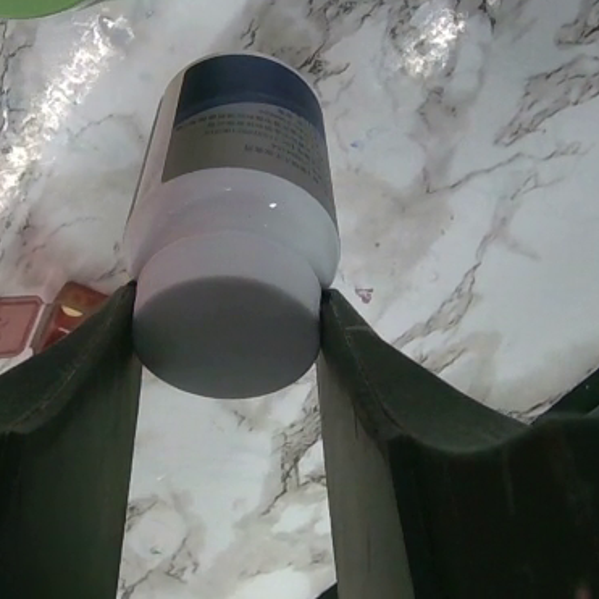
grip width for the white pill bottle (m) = 0.046
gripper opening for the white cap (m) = 0.036
